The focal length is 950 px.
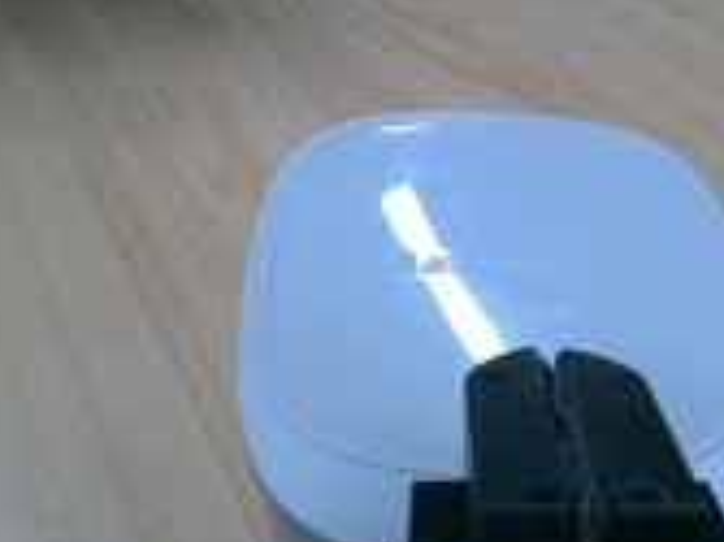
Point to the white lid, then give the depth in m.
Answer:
(505,279), 0.161 m

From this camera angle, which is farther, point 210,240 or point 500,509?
point 210,240

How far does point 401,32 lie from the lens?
427 mm

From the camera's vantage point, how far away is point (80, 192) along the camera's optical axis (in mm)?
345

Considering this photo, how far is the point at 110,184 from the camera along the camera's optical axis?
349 millimetres

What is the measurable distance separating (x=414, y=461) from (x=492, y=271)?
45 mm

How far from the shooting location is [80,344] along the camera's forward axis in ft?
0.959

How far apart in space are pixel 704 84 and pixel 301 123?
0.561ft

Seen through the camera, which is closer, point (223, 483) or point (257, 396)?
point (257, 396)

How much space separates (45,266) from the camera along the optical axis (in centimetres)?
31.8

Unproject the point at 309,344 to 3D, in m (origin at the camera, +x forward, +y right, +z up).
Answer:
(0.151, -0.008, -0.012)

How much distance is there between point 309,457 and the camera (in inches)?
5.24

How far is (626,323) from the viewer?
0.503ft

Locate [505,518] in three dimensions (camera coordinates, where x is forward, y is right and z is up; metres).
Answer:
(0.078, 0.012, -0.021)

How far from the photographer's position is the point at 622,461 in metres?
0.084

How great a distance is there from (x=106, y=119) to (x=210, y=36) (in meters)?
0.070

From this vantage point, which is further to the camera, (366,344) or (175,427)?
(175,427)

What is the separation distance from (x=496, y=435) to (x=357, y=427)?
0.046 m
